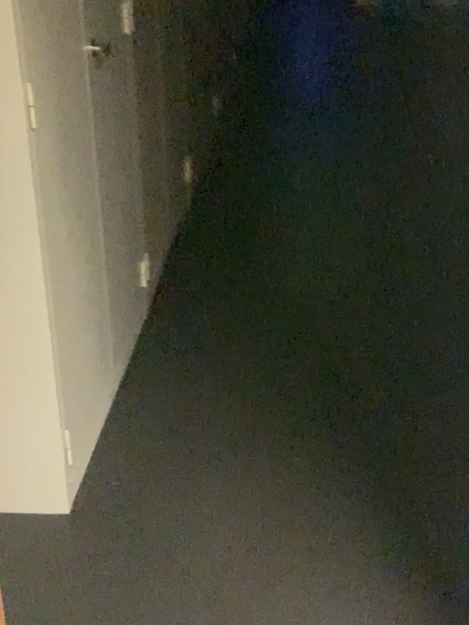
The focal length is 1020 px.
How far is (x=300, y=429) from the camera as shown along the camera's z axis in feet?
8.79

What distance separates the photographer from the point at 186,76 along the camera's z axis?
4008 millimetres

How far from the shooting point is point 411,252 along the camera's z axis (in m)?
3.66

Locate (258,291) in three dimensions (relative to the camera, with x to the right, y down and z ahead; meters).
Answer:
(0.08, -0.07, 3.43)

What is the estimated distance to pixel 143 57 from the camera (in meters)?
3.28

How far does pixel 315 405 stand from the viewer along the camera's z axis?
2776 mm

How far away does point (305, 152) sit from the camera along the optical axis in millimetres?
4787

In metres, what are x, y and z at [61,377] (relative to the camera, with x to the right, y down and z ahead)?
(-0.39, 0.15, 2.36)

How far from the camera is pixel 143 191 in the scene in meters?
3.29

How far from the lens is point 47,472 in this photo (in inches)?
93.9

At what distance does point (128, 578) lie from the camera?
2.19 metres

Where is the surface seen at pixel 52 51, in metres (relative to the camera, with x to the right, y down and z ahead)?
(-0.40, -0.57, 2.21)
